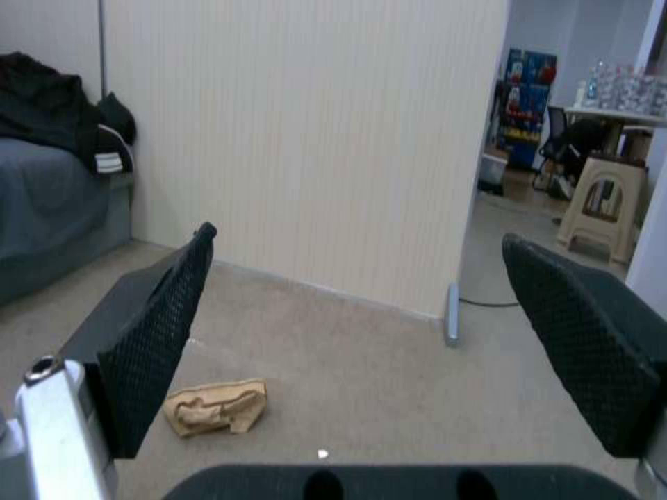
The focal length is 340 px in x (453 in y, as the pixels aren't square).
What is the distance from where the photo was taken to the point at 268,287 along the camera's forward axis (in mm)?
1158

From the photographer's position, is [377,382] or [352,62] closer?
[377,382]

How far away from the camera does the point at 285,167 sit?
114.7 cm

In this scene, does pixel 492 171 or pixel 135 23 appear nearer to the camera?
pixel 135 23

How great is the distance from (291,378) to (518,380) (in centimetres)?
63.0

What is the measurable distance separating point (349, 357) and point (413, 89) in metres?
0.63

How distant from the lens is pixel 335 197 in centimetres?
114.0

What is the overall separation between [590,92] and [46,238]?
3.52m

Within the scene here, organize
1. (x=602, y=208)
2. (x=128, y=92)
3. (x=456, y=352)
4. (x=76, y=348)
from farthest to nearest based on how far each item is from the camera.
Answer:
(x=602, y=208) > (x=128, y=92) > (x=456, y=352) > (x=76, y=348)

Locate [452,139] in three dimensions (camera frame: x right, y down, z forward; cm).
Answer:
(36.2, -26.0, 104.9)

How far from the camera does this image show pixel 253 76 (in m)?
1.10

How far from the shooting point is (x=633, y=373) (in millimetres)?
73

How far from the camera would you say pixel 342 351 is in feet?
3.05

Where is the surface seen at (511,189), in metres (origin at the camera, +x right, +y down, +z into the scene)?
(2.184, -0.575, 4.206)

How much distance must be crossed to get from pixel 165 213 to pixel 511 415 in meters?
1.20

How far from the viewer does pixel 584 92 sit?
279.5 centimetres

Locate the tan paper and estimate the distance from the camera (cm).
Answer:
(215, 407), 63.6 cm

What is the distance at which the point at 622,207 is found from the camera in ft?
6.61
